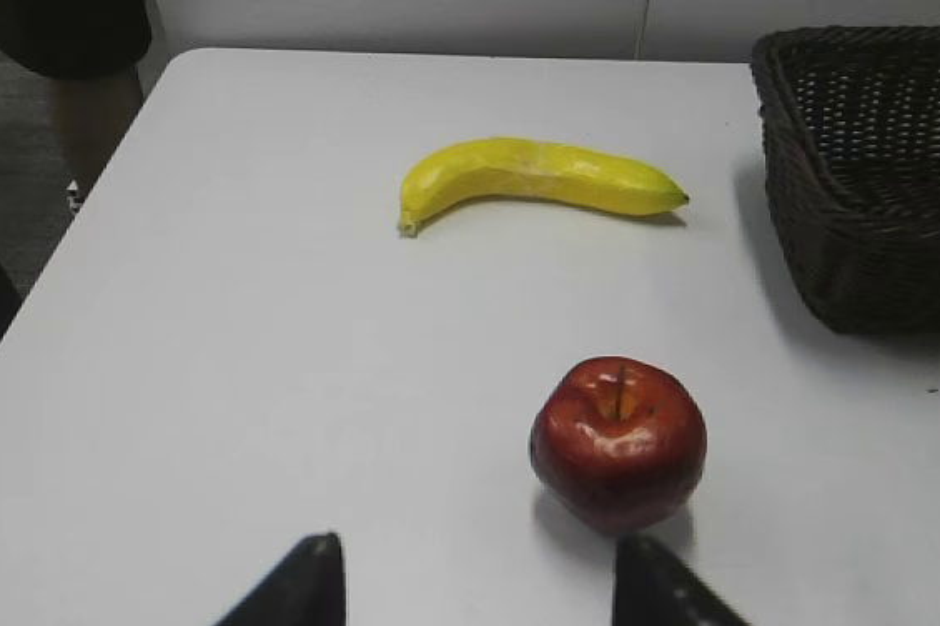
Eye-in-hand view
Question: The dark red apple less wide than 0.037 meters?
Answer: No

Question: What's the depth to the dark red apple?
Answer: 0.322 meters

